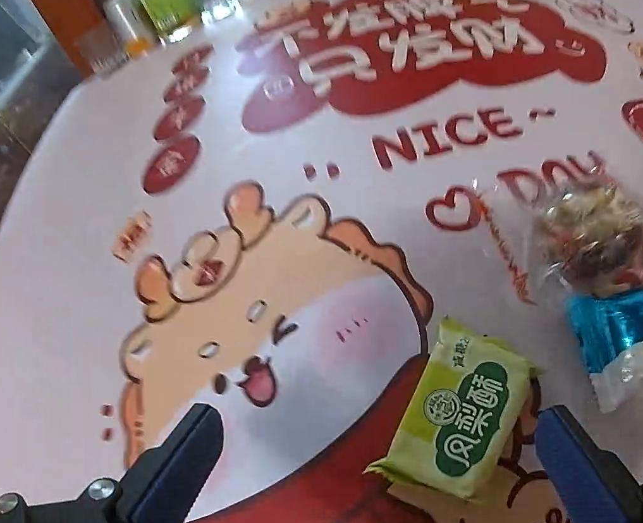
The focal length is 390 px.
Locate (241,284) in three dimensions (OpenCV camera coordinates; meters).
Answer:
(-0.043, 0.012, 0.204)

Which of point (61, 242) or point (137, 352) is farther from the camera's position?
point (61, 242)

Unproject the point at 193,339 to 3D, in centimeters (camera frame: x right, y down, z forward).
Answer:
(-6.9, 4.0, 19.6)

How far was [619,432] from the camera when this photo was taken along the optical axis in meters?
0.113

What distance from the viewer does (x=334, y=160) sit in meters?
0.234

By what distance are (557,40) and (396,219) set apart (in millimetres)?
249

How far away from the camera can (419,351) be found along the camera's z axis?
159mm

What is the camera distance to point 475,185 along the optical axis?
0.196 metres

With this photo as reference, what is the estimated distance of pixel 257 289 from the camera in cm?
20.0

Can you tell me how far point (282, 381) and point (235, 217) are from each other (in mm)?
108

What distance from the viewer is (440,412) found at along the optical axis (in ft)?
0.420

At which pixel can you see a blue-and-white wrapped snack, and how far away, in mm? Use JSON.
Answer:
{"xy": [635, 327], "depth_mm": 116}

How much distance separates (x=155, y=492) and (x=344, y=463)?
0.093 meters

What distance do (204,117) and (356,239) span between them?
20.1 cm

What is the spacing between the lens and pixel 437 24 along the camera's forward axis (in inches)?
11.94

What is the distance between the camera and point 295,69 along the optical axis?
31.1cm

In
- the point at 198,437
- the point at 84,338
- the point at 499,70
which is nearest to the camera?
the point at 198,437

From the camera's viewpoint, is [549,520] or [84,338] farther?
[84,338]

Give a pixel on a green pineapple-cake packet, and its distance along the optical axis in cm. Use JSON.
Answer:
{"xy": [461, 408], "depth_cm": 12.6}

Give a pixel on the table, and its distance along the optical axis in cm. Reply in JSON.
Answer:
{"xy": [61, 200], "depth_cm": 33.3}
